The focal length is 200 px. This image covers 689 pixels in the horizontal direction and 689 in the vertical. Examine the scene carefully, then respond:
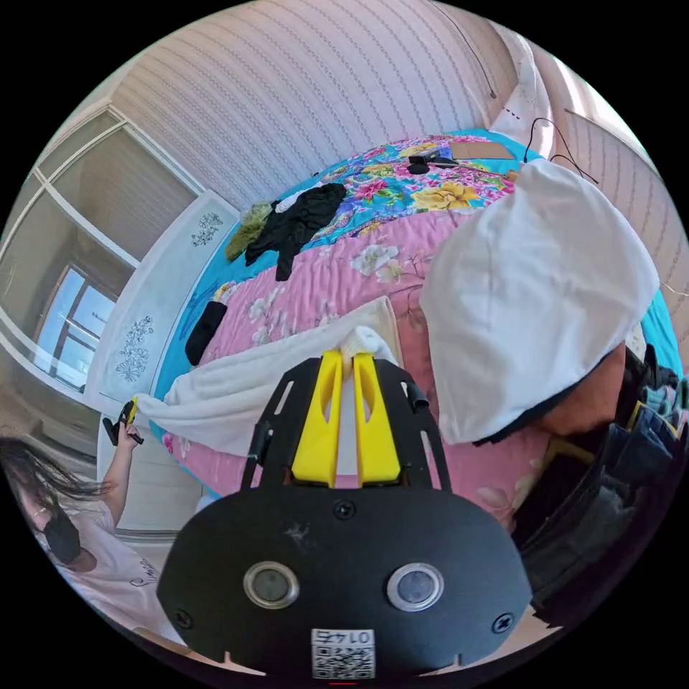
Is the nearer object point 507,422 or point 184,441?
point 507,422

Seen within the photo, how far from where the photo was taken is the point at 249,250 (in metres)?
0.819

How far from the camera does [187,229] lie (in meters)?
1.027

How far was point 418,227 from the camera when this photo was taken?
41.5 cm

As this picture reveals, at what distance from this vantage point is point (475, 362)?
0.162 metres

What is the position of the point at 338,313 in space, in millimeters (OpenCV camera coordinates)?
(-16, -85, 434)

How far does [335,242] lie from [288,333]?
32.0cm

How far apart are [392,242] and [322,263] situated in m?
0.202

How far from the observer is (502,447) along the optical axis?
20.6cm

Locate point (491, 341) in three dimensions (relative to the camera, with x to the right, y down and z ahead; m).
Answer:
(0.128, -0.010, 0.150)

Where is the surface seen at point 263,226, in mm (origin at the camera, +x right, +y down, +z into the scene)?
(-452, -692, 931)

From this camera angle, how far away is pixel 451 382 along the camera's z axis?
0.188 meters

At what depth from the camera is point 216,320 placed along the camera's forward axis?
0.707 meters

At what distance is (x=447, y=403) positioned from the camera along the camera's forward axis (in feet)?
0.619

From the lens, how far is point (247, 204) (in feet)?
4.333

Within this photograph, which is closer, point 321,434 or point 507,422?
point 321,434

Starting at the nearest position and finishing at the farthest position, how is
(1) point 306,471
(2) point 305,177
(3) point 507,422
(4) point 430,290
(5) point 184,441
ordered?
(1) point 306,471
(3) point 507,422
(4) point 430,290
(5) point 184,441
(2) point 305,177

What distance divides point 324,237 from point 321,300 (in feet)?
0.957

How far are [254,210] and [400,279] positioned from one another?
1092 mm

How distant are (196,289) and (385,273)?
1.355m

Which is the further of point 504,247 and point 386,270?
point 386,270

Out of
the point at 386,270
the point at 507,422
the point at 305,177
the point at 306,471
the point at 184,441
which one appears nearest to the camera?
the point at 306,471

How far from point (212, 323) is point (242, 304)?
15.7 cm
